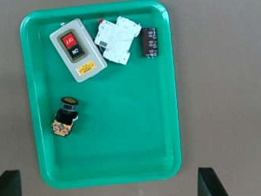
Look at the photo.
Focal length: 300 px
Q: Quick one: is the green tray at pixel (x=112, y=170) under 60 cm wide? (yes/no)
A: Yes.
